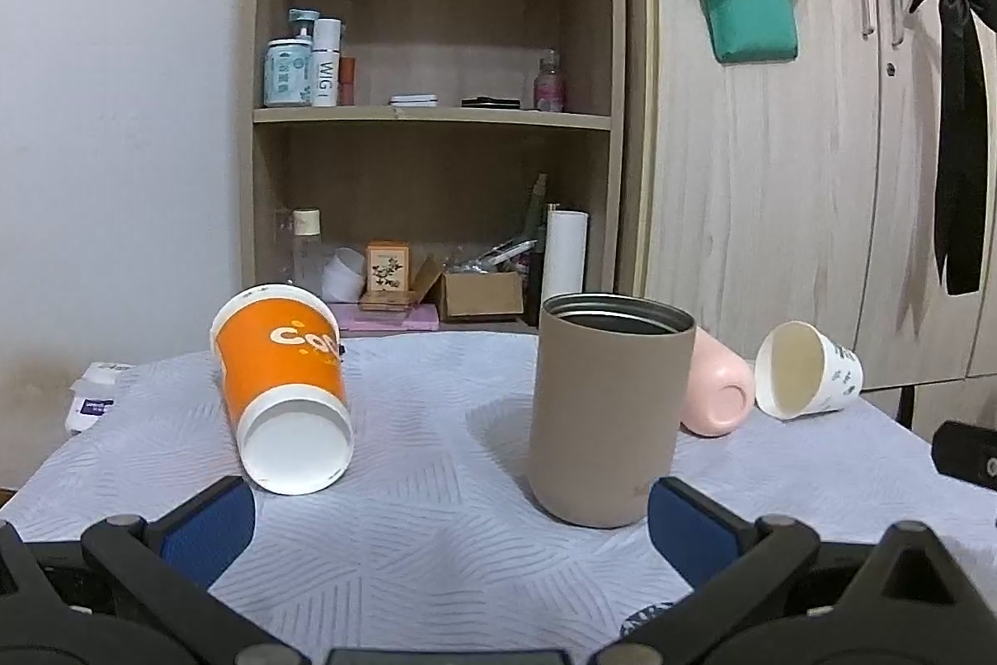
**Question:** What depth direction, closer to the camera or farther from it, takes the taupe cup at (613, 356) to the paper cup at (806, 370)? Return JSON.
**Answer:** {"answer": "farther"}

**Question:** Suppose the fingers open to 4 cm. Is the taupe cup at (613, 356) too wide to slip between them? Return JSON.
**Answer:** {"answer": true}

**Question:** With the taupe cup at (613, 356) as the reference, is the worktop cloth at (430, 545) to its left or right in the image? Return JSON.
**Answer:** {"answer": "left"}

**Question:** Could you check if the worktop cloth at (430, 545) is to the left or right of the pink tumbler in this image? Return JSON.
**Answer:** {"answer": "left"}

**Question:** To head to the taupe cup at (613, 356), should the worktop cloth at (430, 545) move down or up in the image? Return JSON.
**Answer:** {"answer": "up"}

**Question:** Pick the paper cup at (806, 370) as your reference: is the worktop cloth at (430, 545) to the left or to the right in the frame? Return JSON.
**Answer:** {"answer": "left"}

**Question:** Judging by depth from the camera, is the worktop cloth at (430, 545) farther or closer than the paper cup at (806, 370)? Return JSON.
**Answer:** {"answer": "closer"}

